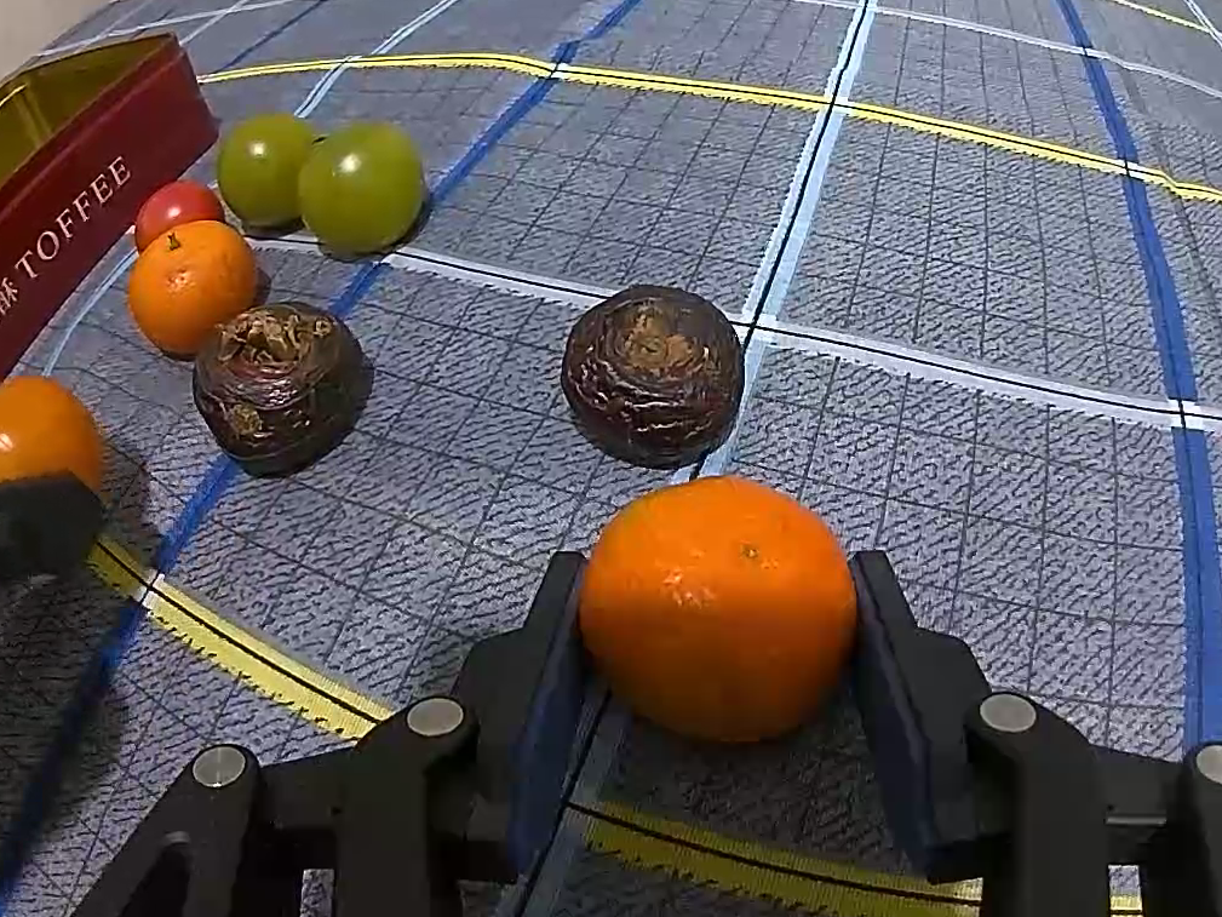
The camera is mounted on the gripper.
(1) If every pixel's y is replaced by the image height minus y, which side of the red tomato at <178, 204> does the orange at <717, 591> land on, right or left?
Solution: Right.
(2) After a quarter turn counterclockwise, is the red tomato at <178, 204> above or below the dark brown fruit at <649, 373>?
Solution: Below.
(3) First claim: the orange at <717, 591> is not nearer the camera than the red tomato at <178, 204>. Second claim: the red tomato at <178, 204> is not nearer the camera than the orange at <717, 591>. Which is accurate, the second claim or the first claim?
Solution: The second claim.
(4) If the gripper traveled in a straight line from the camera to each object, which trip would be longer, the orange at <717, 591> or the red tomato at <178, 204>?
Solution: The red tomato.
